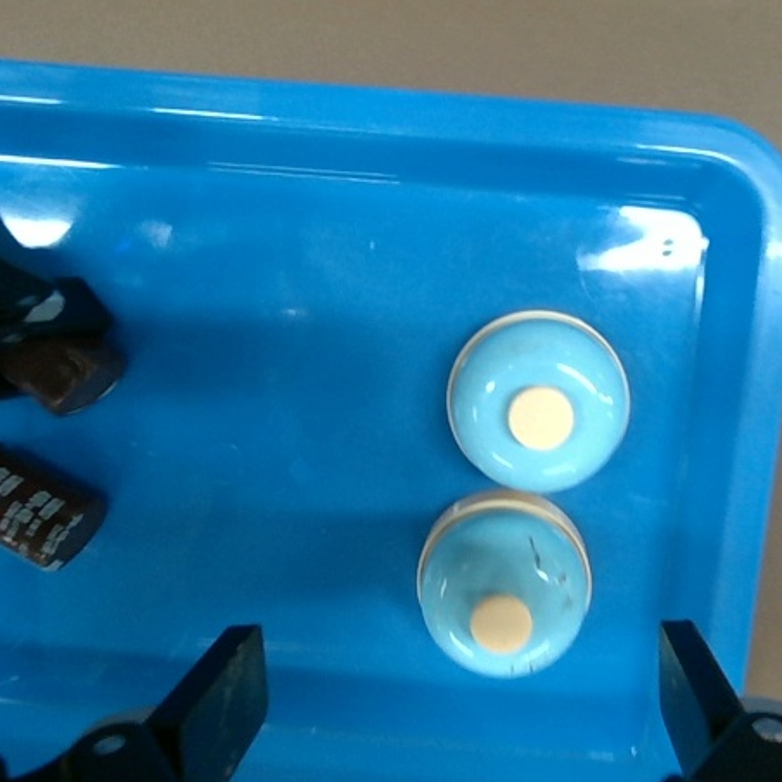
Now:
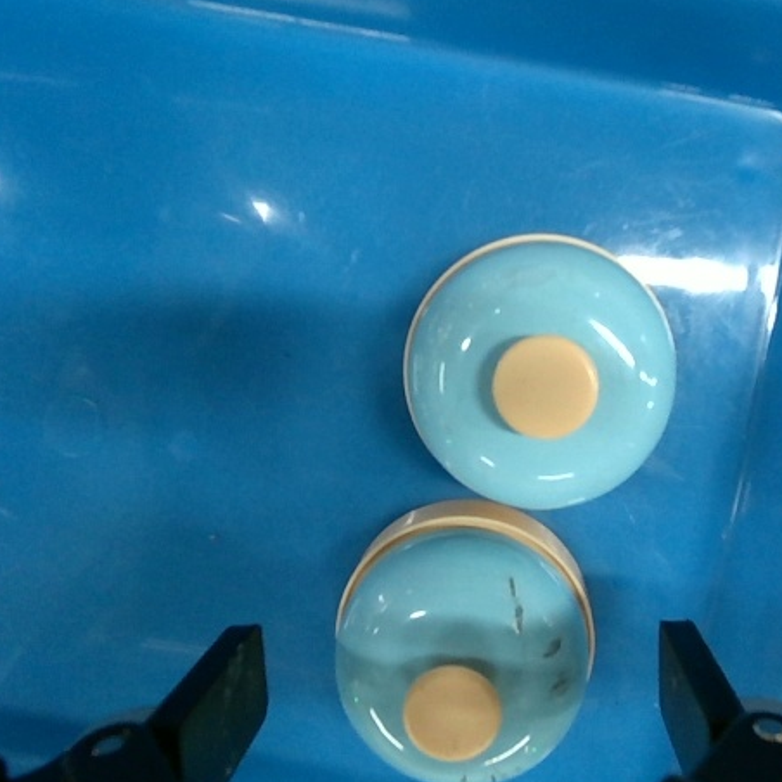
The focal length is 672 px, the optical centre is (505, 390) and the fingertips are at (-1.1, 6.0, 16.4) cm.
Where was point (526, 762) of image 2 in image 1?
[551, 654]
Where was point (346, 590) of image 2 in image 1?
[422, 557]
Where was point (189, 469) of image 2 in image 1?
[304, 486]
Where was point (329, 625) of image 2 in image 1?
[409, 583]
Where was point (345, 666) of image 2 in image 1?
[428, 605]
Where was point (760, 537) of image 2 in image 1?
[693, 499]
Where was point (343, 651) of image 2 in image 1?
[425, 595]
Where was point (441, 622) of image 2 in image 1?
[487, 569]
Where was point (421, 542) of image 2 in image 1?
[469, 520]
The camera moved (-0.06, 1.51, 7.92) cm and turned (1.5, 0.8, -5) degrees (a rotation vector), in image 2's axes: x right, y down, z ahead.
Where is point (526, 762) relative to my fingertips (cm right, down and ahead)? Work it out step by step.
Match in image 1: (551, 654)
Lens distortion: small
Corrected for the turn = (551, 654) rotated by (-1.5, -0.8, 5) degrees = (518, 677)
Parallax in y = 677 - 762 = -85 px
Pixels from centre = 677 - 390 = 287 px
Depth = (focal length × move down - pixels from centre × move ahead) / parallax = (672 × 1.51 - 287 × 7.92) / (-85) = (1014.72 - 2273.04) / (-85) = -1258.32 / (-85) = 14.8 cm
Right of the camera = (x - centre x) × depth / focal length = (526 - 505) × 14.8 / 672 = 0.5 cm
Down from the camera = (y - centre y) × depth / focal length = (762 - 390) × 14.8 / 672 = 8.2 cm
Offset = (right, down, depth) - fingertips = (0.5, 8.2, 14.8) - (-1.1, 6.0, 16.4) = (1.6, 2.2, -1.6) cm
Is that point where the fingertips would close? no
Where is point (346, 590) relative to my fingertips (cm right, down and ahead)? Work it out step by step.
Match in image 1: (422, 557)
Lens distortion: small
Corrected for the turn = (422, 557) rotated by (-1.5, -0.8, 5) degrees = (397, 568)
Parallax in x = 397 - 346 = 51 px
Pixels from centre = 397 - 505 = -108 px
Depth = (focal length × move right - pixels from centre × move ahead) / parallax = (672 × (-0.06) - (-108) × 7.92) / 51 = (-40.32 - (-855.36)) / 51 = 815.04 / 51 = 16.0 cm
Right of the camera = (x - centre x) × depth / focal length = (346 - 505) × 16.0 / 672 = -3.8 cm
Down from the camera = (y - centre y) × depth / focal length = (590 - 390) × 16.0 / 672 = 4.8 cm
Offset = (right, down, depth) - fingertips = (-3.8, 4.8, 16.0) - (-1.1, 6.0, 16.4) = (-2.7, -1.2, -0.4) cm
Is that point where the fingertips would close? maybe
